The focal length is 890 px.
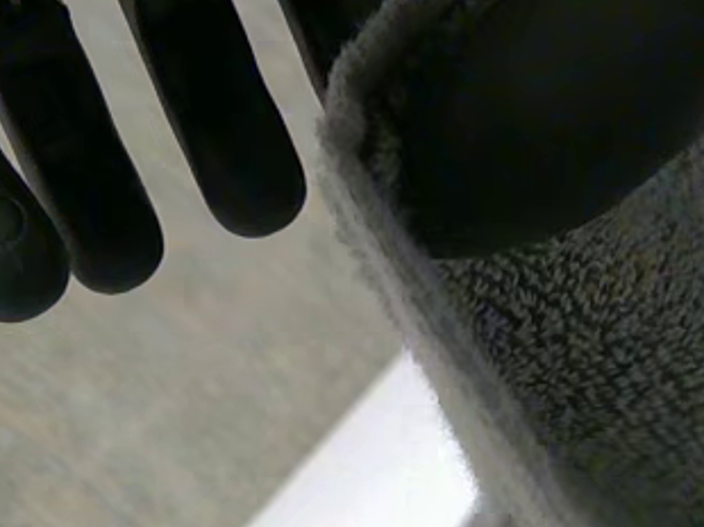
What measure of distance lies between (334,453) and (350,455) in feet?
0.11

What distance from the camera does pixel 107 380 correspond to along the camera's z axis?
692 mm

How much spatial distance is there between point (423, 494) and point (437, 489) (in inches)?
0.51

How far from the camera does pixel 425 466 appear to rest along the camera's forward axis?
550 mm

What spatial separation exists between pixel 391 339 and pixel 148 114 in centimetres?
25.9

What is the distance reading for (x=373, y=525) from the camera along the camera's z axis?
0.54 m

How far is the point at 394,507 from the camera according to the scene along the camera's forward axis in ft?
1.77

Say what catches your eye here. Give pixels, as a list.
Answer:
- towel (666, 435)

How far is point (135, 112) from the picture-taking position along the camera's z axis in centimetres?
67.1

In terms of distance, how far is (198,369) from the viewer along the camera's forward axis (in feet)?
2.30

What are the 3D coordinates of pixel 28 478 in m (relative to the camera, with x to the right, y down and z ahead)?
(-0.262, 0.174, 0.692)

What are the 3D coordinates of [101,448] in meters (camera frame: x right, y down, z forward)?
(-0.202, 0.149, 0.697)

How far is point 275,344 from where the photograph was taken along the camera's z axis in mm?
707

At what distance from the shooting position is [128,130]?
672 millimetres
